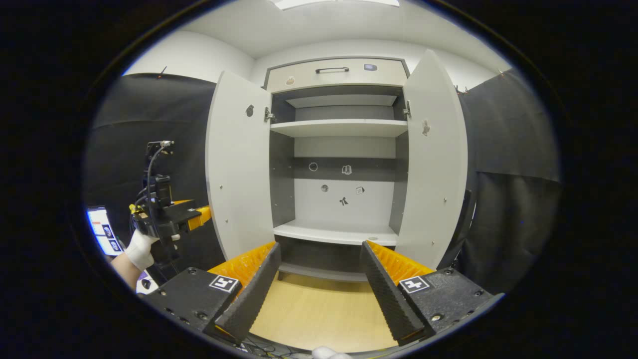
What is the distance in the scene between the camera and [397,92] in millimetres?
451

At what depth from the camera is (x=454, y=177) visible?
0.191 m

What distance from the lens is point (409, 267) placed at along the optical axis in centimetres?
8.5

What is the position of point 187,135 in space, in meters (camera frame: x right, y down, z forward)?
(-0.942, -0.383, 0.792)

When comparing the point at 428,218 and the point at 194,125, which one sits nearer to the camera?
the point at 428,218

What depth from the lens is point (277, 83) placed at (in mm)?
481

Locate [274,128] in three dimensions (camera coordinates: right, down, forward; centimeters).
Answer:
(-16.6, -23.1, 54.4)

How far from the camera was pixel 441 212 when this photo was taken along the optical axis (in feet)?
0.749

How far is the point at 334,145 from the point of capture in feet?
2.582

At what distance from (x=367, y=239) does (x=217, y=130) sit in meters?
0.633

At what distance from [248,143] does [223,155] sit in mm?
117

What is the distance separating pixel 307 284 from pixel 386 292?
79.8 centimetres

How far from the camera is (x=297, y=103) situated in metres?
0.694

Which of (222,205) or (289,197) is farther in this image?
(289,197)

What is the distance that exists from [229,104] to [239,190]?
0.897 feet

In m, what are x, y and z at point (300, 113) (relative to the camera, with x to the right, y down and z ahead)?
(-0.102, -0.426, 0.786)

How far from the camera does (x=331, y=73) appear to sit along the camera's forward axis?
436 millimetres

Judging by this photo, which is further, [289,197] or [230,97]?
[289,197]

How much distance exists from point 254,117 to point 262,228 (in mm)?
436

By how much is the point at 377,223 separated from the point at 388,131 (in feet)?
1.782

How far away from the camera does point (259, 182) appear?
20.39 inches

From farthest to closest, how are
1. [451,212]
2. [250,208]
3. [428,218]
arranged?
[250,208] → [428,218] → [451,212]

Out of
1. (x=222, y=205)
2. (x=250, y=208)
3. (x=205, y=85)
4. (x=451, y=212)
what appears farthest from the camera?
(x=205, y=85)
